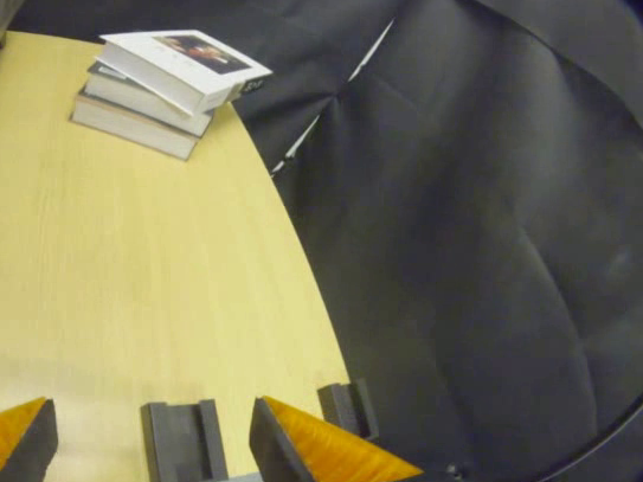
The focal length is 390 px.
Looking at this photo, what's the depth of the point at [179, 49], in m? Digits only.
0.449
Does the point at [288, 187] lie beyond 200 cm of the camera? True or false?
false
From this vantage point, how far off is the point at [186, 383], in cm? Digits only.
28.5
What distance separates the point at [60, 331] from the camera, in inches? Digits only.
9.3
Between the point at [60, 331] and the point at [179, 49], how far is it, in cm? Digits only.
44.2
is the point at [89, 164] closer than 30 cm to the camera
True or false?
false
